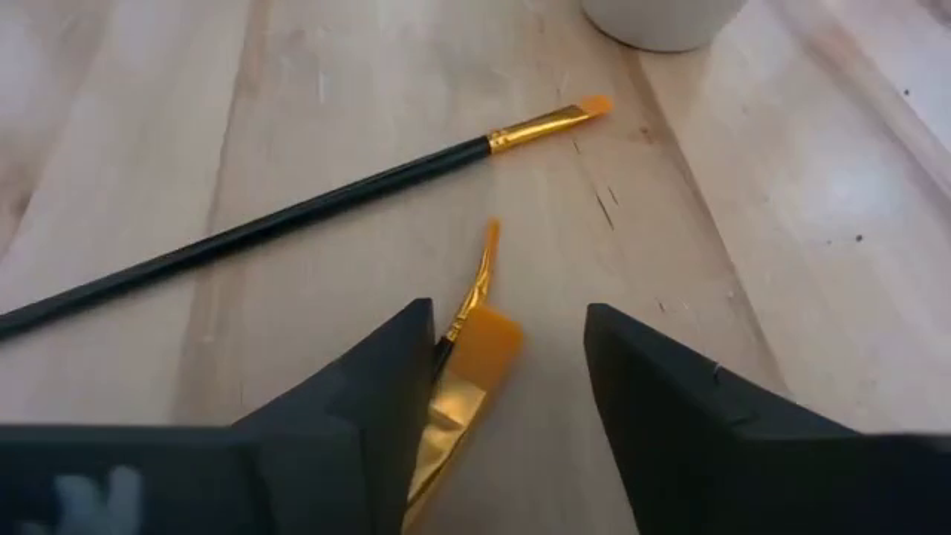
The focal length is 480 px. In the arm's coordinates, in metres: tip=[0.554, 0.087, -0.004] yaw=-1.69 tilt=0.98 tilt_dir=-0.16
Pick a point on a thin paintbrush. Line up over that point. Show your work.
Thin paintbrush: at (418, 171)
Going straight down, the gripper lands at: (518, 352)
Gap right in the image: about -0.025 m
Gap up in the image: about 0.044 m
Image right, in the arm's axes = (cos(yaw), sin(yaw)) = (cos(-1.69), sin(-1.69)) = (-0.119, -0.993)
Image up, in the arm's axes = (-sin(yaw), cos(yaw)) = (0.993, -0.119)
Move = gap right * image right + gap up * image up = -0.025 * (-0.119, -0.993) + 0.044 * (0.993, -0.119) = (0.047, 0.020) m
Goal = tip + move = (0.554, 0.087) + (0.047, 0.020) = (0.601, 0.107) m
Length of the move = sqrt(0.047^2 + 0.020^2) = 0.051 m
Lined up before moving (within 0.02 m)? 0.051 >= 0.02, so no
